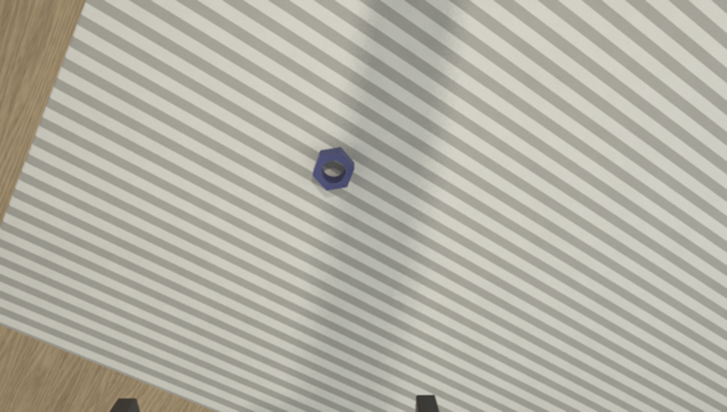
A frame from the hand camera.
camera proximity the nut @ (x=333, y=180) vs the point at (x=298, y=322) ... the nut @ (x=333, y=180)
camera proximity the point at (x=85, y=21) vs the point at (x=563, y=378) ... the point at (x=85, y=21)
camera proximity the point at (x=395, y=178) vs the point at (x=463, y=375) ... the point at (x=395, y=178)
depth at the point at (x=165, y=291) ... 47.8 cm
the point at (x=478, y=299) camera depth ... 49.6 cm
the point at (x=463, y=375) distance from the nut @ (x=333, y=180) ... 27.5 cm
